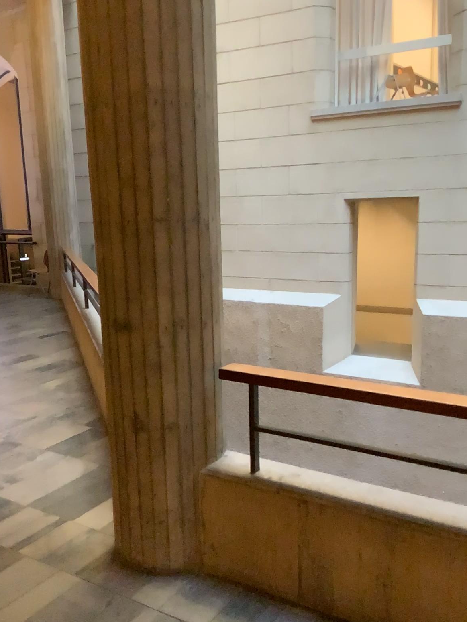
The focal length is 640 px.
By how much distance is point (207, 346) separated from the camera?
269 cm

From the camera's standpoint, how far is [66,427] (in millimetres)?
4515

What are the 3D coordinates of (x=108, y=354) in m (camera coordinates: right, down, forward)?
(-0.51, 0.18, 2.58)

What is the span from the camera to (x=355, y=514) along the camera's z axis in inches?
93.2

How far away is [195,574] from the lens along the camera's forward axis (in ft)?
9.01

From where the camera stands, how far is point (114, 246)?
8.20 ft

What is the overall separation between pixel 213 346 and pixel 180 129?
898 mm

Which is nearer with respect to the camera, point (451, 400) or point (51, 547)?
point (451, 400)

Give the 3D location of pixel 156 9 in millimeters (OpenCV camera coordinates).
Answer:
(-282, -1103, 2352)

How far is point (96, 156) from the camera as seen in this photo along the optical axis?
2500 mm

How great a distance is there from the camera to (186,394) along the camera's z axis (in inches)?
104

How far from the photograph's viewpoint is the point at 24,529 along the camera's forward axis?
313 cm

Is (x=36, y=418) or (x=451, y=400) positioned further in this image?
(x=36, y=418)

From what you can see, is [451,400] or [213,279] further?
[213,279]

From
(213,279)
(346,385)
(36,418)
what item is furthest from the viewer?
(36,418)

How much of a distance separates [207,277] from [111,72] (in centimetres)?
86

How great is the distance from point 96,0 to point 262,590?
2400 mm

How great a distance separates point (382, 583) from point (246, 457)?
2.40 feet

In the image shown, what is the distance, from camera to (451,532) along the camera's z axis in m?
2.18

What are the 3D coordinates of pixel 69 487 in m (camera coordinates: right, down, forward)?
(-0.94, 1.01, 3.59)

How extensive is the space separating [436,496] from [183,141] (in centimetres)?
164

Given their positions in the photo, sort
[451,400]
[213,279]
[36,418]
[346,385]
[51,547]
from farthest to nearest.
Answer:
[36,418], [51,547], [213,279], [346,385], [451,400]

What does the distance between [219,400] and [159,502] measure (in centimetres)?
51
